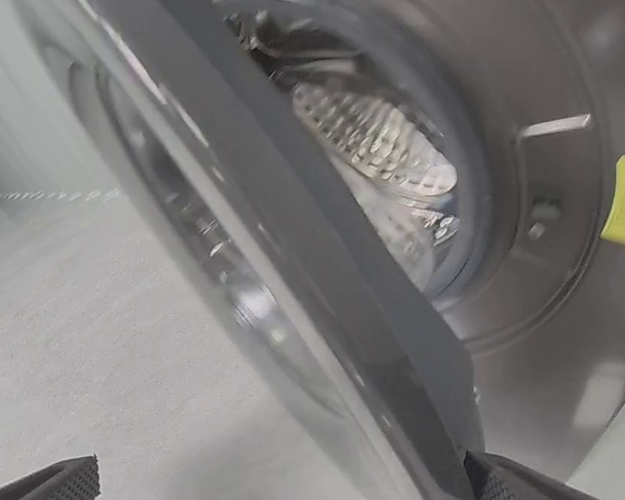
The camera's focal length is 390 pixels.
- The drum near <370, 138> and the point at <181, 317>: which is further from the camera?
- The point at <181, 317>
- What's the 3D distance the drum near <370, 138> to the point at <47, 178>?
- 2.141 metres
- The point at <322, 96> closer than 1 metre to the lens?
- Yep
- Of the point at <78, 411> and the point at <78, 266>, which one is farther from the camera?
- The point at <78, 266>
